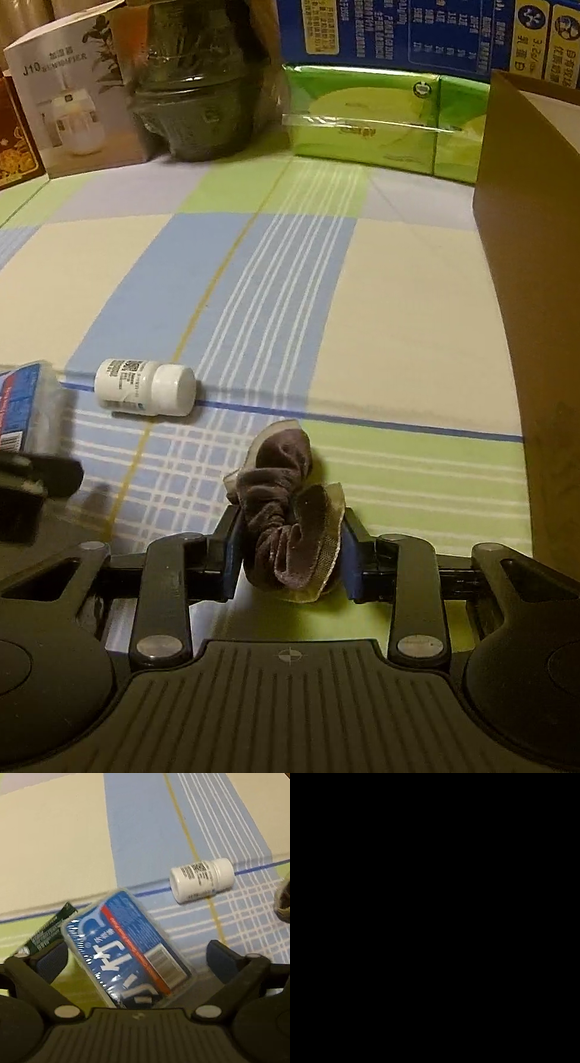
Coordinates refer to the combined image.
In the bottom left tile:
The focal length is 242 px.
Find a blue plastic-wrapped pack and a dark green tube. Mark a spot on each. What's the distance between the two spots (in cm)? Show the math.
Blue plastic-wrapped pack: pixel (127, 950), depth ≈ 14.3 cm
Dark green tube: pixel (49, 931), depth ≈ 17.5 cm
Gap in the image plane ≈ 6.2 cm
Depth gap = 17.5 - 14.3 = 3.2 cm
Total distance = sqrt(gap in the image plane^2 + depth gap^2) = sqrt(6.2^2 + 3.2^2) = 7.0 cm
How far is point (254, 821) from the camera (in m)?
0.224
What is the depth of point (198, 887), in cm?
17.4
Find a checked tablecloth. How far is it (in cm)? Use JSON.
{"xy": [39, 833], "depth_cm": 22.6}
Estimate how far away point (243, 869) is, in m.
0.200
